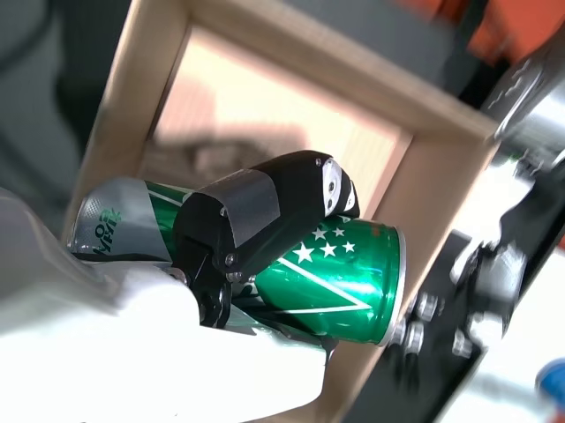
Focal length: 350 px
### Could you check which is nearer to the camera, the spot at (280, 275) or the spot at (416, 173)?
the spot at (280, 275)

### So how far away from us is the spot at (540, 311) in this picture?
approximately 360 millimeters

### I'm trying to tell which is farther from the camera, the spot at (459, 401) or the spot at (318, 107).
the spot at (459, 401)

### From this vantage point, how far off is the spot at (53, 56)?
approximately 234 millimeters

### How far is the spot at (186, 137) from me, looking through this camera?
approximately 255 millimeters

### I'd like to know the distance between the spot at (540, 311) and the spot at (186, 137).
approximately 391 millimeters

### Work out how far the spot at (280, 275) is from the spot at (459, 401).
approximately 376 millimeters

